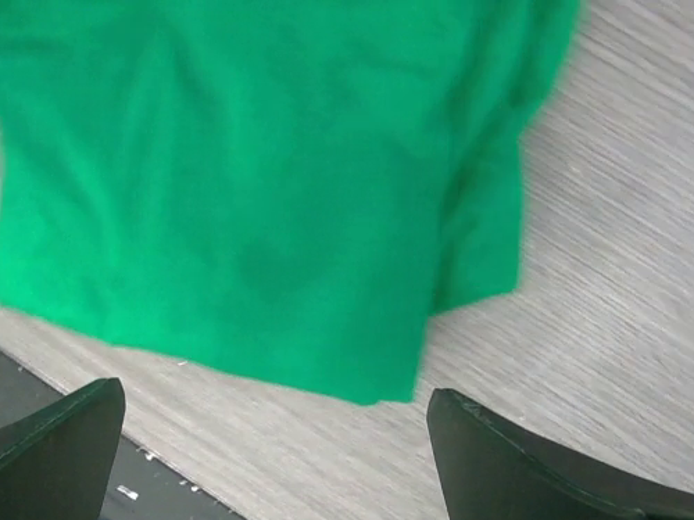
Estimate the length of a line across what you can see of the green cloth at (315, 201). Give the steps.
Actual span: about 23.1 cm
Edge pixels: (0, 201), (522, 201)
Apparent span = 522 - 0 = 522 px
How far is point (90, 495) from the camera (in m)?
0.13
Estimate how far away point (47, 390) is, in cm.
30.7
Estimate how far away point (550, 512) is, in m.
0.08
